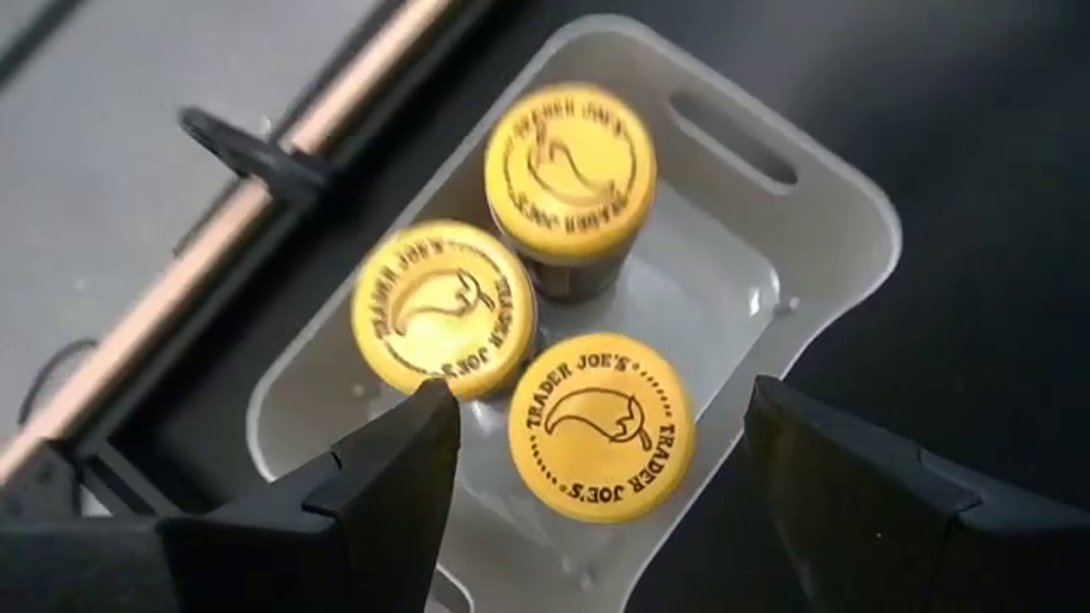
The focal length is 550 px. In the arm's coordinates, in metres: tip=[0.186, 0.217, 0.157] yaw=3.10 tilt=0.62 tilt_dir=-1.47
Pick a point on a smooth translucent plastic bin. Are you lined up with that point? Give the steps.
Smooth translucent plastic bin: pixel (818, 189)
Where the gripper would land if it went straight down: (602, 421)
Offset right in the picture ~ 0.079 m
Offset up in the picture ~ 0.084 m
Picture right, in the arm's axes = (cos(yaw), sin(yaw)) = (cos(3.10), sin(3.10)) = (-0.999, 0.042)
Picture up, in the arm's axes = (-sin(yaw), cos(yaw)) = (-0.042, -0.999)
Move = offset right * picture right + offset up * picture up = 0.079 * (-0.999, 0.042) + 0.084 * (-0.042, -0.999) = (-0.082, -0.081) m
Goal = tip + move = (0.186, 0.217) + (-0.082, -0.081) = (0.104, 0.136) m
Distance to move = sqrt((-0.082)**2 + (-0.081)**2) = 0.115 m
Lined up (within 0.02 m)? 0.115 >= 0.02, so no
